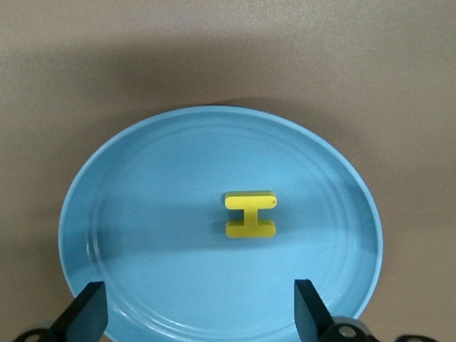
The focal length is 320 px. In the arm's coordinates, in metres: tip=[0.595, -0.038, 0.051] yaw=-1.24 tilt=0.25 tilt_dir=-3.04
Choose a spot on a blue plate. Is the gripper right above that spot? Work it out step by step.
Blue plate: at (200, 297)
Where the gripper would land: (209, 231)
Gap right in the picture ≈ -0.007 m
Gap up in the picture ≈ -0.056 m
Picture right, in the arm's axes = (cos(yaw), sin(yaw)) = (cos(-1.24), sin(-1.24)) = (0.325, -0.946)
Picture up, in the arm's axes = (-sin(yaw), cos(yaw)) = (0.946, 0.325)
Move = gap right * picture right + gap up * picture up = -0.007 * (0.325, -0.946) + (-0.056) * (0.946, 0.325) = (-0.055, -0.012) m
New position = tip + move = (0.595, -0.038) + (-0.055, -0.012) = (0.540, -0.050) m
Length of the move = sqrt((-0.055)^2 + (-0.012)^2) = 0.056 m
Lined up (within 0.02 m)? 0.056 >= 0.02, so no
